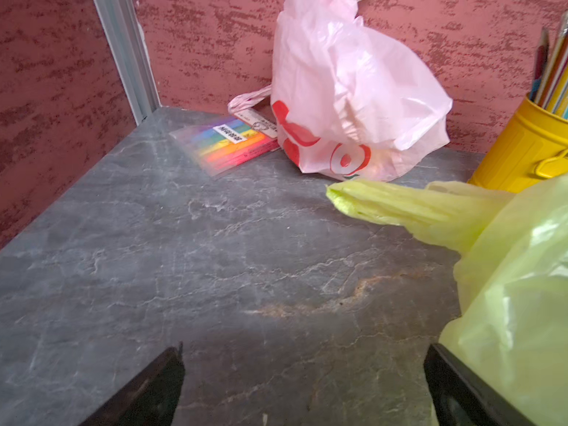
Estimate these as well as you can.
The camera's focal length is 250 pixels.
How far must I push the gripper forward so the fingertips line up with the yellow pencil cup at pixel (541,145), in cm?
The yellow pencil cup at pixel (541,145): 18.9 cm.
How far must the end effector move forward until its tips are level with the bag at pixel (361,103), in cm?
Approx. 9.4 cm.
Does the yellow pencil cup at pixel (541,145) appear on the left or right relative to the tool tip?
Easy: right.
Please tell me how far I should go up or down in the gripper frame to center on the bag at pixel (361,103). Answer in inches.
Move 3.1 in up.
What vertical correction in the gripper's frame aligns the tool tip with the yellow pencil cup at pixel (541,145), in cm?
It's 3.7 cm up in the gripper's frame.
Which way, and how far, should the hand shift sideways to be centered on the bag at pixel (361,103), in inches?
Best guess: 1.3 in to the right.
